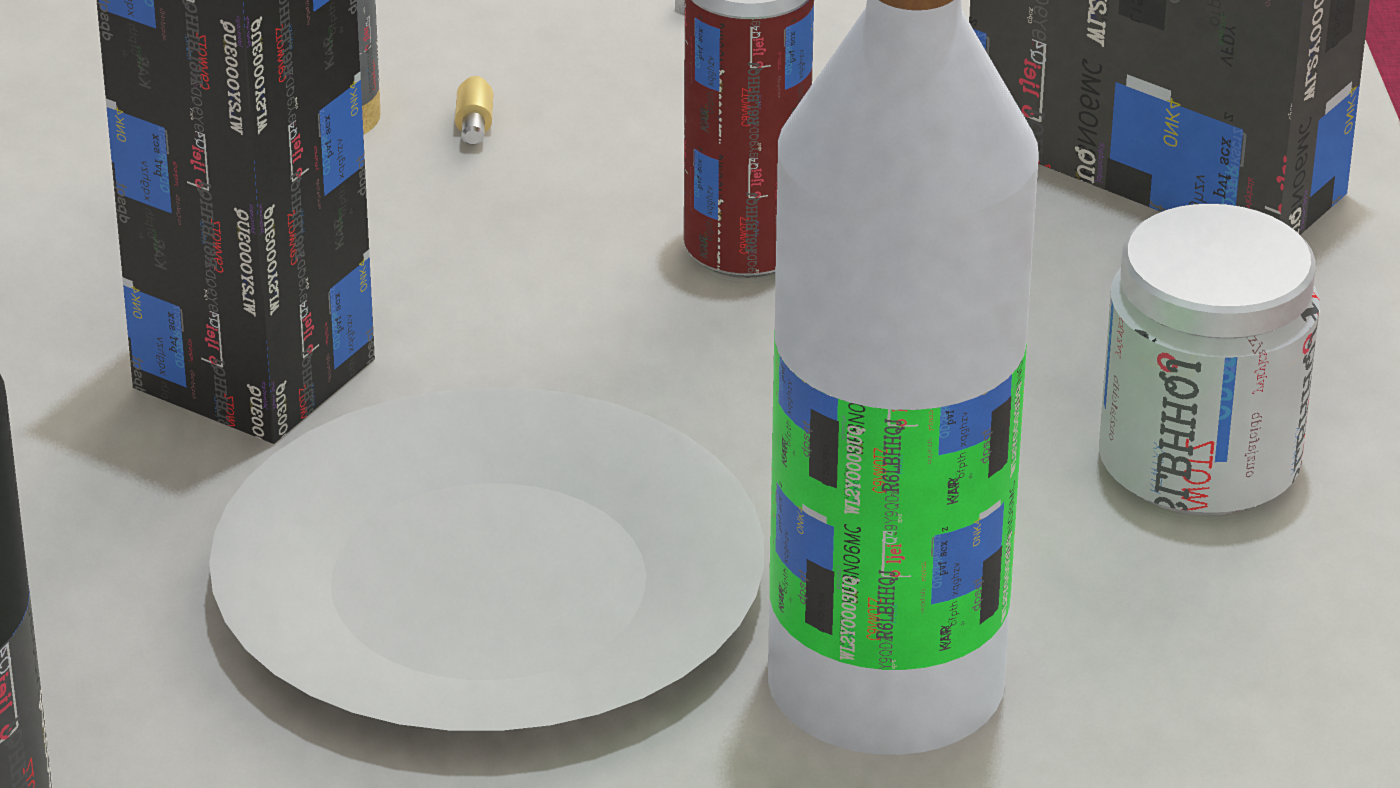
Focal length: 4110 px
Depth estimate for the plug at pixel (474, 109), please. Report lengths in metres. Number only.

1.82

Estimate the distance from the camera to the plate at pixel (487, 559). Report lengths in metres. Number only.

1.57

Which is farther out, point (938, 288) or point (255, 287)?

point (255, 287)

